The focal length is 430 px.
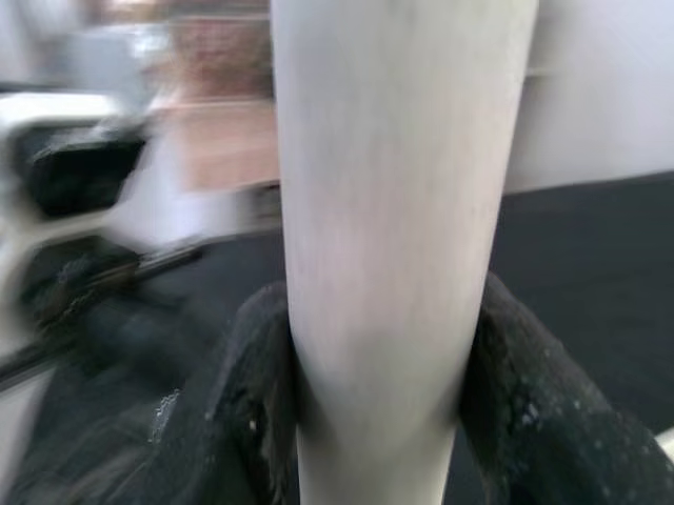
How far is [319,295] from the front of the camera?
63 mm

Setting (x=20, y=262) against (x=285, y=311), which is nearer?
(x=285, y=311)

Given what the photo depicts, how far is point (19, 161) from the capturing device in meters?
0.149

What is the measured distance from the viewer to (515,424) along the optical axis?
6.2cm

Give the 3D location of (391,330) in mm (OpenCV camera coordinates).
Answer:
(7, 12, 62)

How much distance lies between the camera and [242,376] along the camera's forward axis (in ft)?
0.208

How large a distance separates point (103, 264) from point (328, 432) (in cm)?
14.2

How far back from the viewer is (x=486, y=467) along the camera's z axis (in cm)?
7.0

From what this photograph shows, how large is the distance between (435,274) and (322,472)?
0.157ft

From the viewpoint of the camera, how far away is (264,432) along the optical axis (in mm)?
60

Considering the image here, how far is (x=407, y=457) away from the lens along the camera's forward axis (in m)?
0.075

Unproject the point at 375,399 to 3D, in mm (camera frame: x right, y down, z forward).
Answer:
(6, 24, 68)

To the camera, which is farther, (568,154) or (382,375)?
(568,154)

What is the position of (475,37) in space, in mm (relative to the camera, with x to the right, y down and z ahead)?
(16, -26, 51)

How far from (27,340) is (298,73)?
7.00 inches

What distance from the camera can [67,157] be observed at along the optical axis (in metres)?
0.157

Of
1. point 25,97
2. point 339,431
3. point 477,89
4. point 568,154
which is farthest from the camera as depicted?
point 568,154

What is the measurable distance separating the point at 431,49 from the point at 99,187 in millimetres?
168

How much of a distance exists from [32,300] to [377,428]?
16.3 centimetres

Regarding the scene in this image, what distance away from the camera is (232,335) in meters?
0.071

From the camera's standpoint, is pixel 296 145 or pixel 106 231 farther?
pixel 106 231

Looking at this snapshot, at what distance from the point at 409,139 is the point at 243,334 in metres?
0.041

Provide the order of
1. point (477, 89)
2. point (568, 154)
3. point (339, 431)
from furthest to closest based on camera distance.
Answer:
1. point (568, 154)
2. point (339, 431)
3. point (477, 89)
